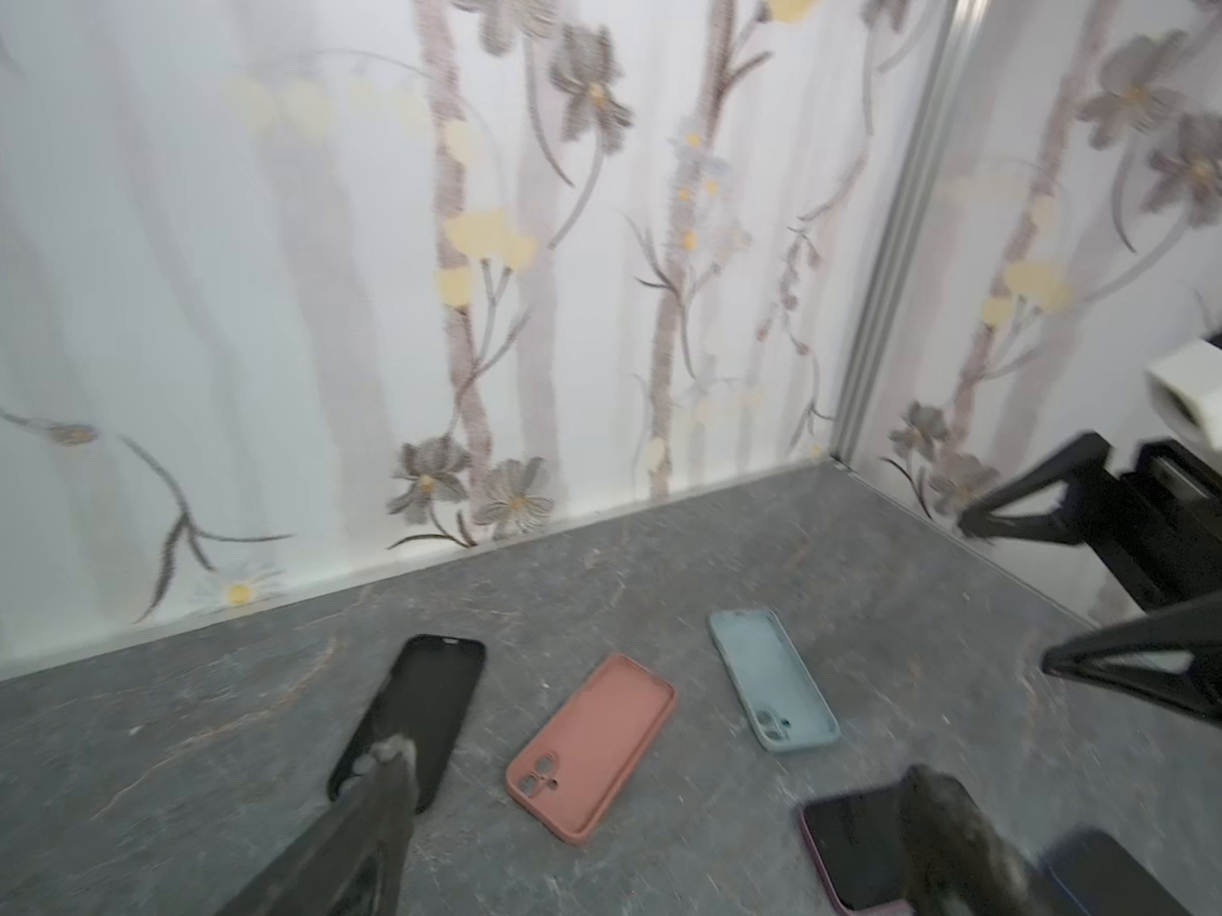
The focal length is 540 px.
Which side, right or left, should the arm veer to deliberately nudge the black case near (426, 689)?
left

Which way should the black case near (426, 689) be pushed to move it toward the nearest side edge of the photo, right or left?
left

